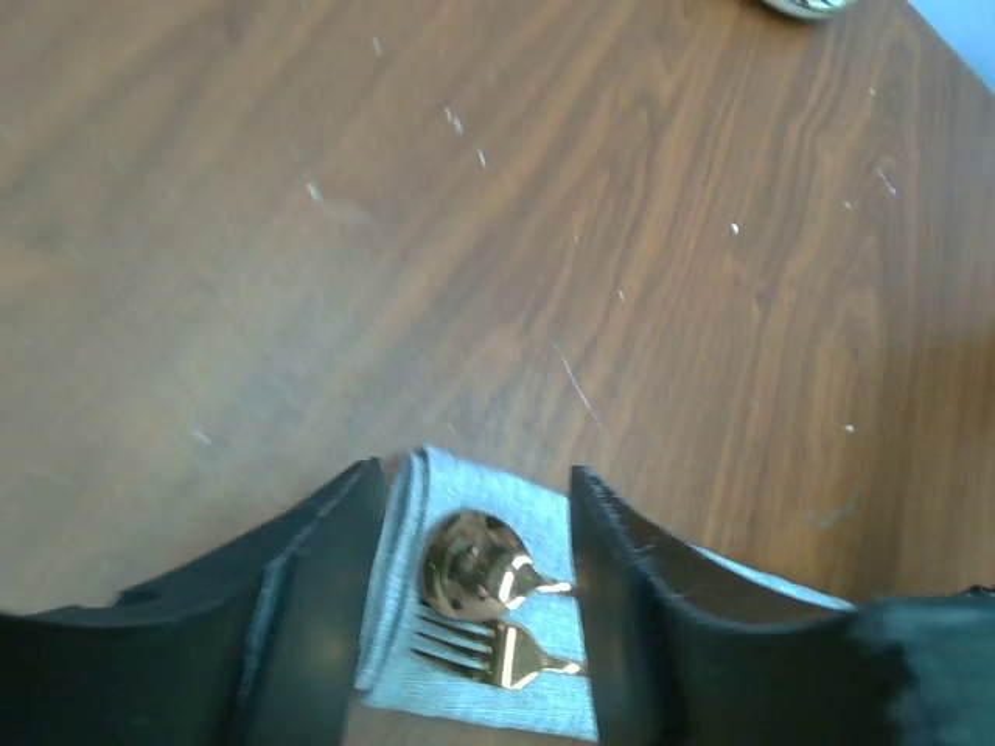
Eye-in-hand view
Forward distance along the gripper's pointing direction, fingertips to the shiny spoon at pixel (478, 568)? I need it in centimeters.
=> 1.0 centimeters more.
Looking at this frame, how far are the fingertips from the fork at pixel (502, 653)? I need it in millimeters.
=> That's about 105 millimeters.
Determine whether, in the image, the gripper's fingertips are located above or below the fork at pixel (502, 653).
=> The gripper's fingertips appear above the fork at pixel (502, 653) in the image.
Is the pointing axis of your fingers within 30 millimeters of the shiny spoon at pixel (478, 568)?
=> No.
